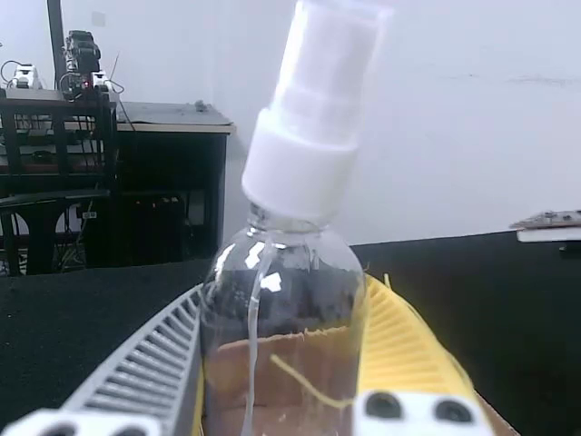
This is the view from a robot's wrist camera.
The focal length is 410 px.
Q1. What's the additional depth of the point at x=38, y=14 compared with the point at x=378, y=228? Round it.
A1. by 19 in

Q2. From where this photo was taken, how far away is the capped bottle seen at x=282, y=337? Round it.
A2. Depth: 4 in.

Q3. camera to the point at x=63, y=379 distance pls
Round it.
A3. 12 in from the camera.

